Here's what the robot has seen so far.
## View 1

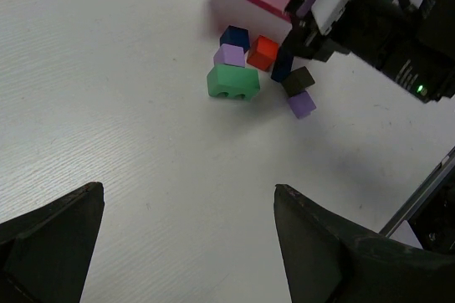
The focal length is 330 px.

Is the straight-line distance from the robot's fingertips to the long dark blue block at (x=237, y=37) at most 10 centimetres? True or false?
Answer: false
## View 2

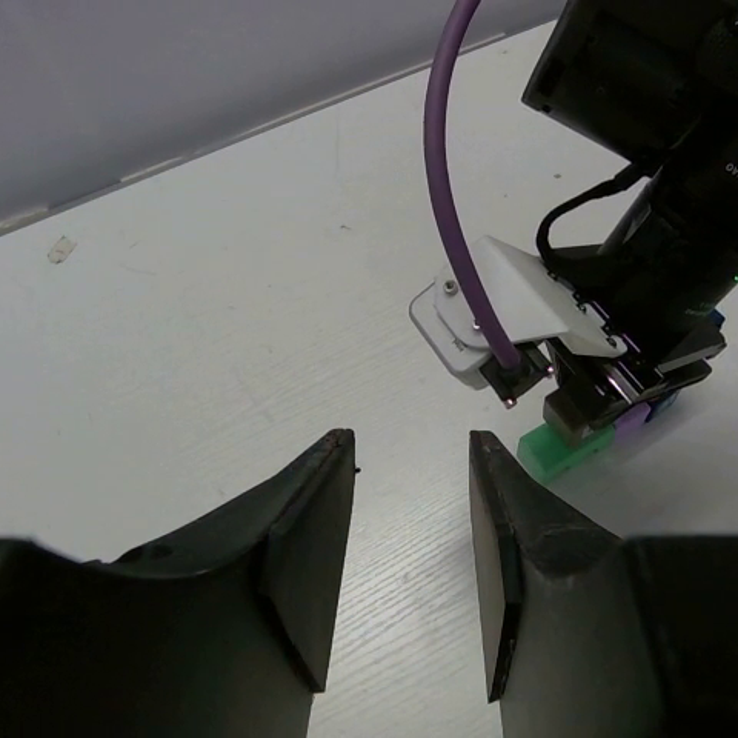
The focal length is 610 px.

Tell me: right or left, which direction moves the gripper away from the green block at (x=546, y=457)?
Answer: left
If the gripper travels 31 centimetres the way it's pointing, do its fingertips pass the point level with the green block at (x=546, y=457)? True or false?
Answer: true
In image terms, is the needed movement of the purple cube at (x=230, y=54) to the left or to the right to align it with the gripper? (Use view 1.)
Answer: left
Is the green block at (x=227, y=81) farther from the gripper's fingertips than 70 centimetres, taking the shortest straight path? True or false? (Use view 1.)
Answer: false
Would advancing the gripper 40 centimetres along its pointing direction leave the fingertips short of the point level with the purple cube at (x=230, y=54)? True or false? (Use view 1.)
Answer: false
